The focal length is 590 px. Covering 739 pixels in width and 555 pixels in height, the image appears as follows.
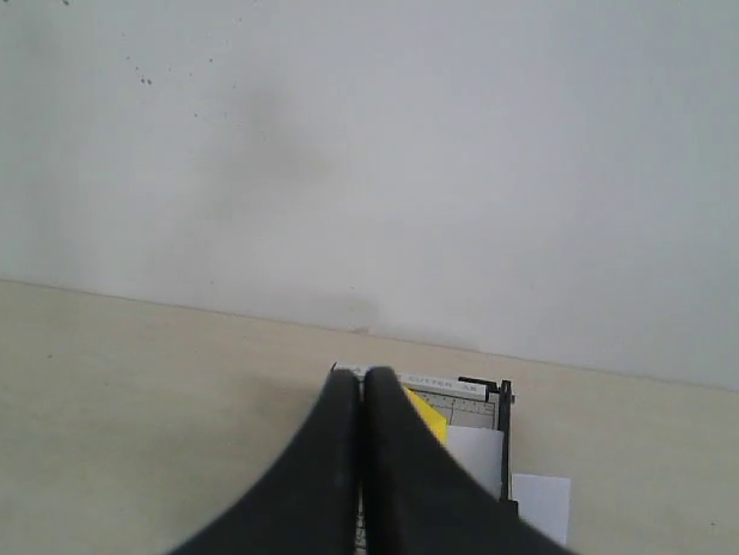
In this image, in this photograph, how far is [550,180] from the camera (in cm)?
64.1

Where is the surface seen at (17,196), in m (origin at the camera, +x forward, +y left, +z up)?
(0.861, 0.515, 0.118)

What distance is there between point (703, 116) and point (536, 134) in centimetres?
15.5

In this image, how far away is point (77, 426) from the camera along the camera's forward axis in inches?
24.89

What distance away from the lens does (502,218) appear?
675 mm

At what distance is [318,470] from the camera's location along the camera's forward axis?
0.264 feet

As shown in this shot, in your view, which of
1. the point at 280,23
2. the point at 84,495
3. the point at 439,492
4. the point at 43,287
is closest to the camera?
the point at 439,492

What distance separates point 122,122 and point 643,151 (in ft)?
2.044

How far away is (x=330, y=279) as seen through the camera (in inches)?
30.58

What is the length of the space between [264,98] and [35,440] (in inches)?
17.43

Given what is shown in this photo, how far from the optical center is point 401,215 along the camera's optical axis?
70.9 cm

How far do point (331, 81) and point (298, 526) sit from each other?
25.29 inches

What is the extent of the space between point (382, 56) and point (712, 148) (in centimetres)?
34.6

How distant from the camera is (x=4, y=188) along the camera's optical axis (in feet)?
2.822

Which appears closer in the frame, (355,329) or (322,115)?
(322,115)

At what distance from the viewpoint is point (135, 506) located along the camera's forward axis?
0.532m

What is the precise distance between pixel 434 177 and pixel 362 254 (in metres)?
0.139

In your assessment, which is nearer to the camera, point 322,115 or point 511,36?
point 511,36

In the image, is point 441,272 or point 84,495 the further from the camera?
point 441,272

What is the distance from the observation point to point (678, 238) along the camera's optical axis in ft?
2.079

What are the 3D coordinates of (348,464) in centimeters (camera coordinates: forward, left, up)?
(8.3, 0.3, -2.6)

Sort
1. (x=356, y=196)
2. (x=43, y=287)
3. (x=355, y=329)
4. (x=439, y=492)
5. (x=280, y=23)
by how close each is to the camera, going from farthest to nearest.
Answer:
1. (x=43, y=287)
2. (x=355, y=329)
3. (x=356, y=196)
4. (x=280, y=23)
5. (x=439, y=492)

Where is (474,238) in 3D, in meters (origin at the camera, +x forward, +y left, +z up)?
(0.696, -0.124, 0.046)
